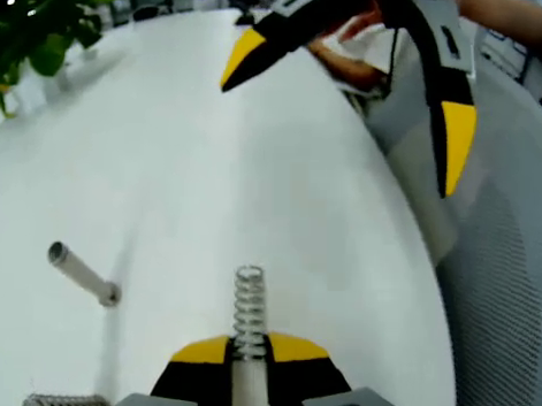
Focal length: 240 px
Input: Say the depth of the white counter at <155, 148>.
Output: 0.207 m
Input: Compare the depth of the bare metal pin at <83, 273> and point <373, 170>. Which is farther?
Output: Point <373, 170>
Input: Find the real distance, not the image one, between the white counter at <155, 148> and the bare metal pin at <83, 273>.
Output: 0.147 m
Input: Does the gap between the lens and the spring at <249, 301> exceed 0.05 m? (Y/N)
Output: Y
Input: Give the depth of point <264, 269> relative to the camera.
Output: 0.141 m
